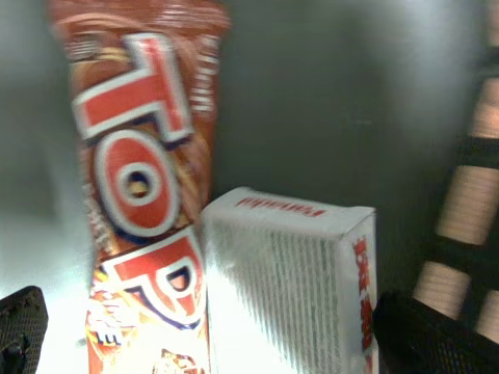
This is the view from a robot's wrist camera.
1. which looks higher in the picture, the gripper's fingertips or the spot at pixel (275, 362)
The gripper's fingertips.
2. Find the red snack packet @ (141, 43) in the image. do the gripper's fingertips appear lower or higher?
Lower.
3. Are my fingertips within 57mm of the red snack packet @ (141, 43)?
No.
